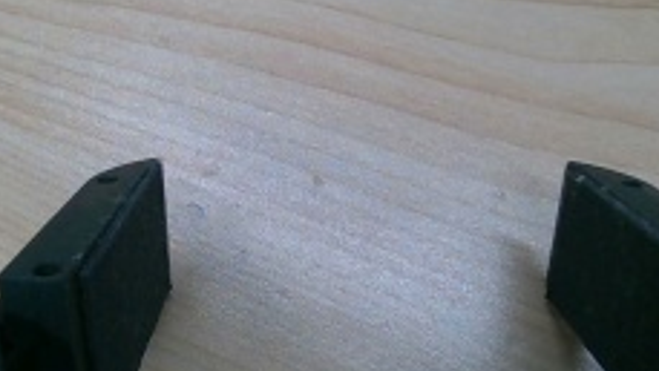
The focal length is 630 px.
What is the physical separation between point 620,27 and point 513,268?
2.85 inches

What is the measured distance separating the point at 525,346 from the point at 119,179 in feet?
0.284

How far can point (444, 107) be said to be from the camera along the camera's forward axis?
0.152m

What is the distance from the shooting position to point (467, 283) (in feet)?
0.440

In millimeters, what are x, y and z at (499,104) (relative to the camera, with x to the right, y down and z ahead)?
(41, -19, 152)

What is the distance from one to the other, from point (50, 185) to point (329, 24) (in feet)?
0.264

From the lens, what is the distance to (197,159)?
5.84 inches

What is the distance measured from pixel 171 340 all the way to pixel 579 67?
0.116 m

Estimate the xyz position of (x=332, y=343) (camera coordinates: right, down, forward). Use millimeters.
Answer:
(0, 33, 130)

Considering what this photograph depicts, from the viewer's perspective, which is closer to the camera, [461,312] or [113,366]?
[113,366]

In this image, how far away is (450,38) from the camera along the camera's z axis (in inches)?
6.33

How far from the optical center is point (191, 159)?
148 mm

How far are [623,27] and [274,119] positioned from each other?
92 mm

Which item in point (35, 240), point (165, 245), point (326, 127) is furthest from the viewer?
point (326, 127)

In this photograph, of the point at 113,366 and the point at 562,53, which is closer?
the point at 113,366

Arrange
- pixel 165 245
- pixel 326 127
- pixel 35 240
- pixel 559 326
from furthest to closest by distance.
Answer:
1. pixel 326 127
2. pixel 559 326
3. pixel 165 245
4. pixel 35 240

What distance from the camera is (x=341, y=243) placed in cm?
13.9

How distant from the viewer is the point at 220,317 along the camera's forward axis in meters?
0.132

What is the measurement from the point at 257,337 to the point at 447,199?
52 millimetres

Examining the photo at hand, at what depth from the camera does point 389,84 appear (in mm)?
155

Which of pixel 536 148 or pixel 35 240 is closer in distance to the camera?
pixel 35 240

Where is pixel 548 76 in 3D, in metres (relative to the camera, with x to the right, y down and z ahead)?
(0.054, -0.027, 0.155)

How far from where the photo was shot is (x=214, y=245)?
139mm
